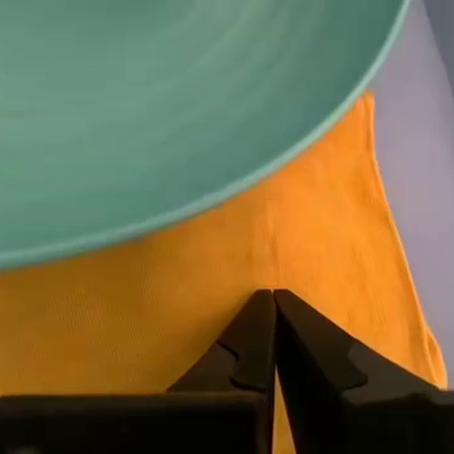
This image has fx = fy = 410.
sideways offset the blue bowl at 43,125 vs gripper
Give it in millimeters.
I'd say 51 millimeters left.
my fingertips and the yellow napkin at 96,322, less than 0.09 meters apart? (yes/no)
Yes
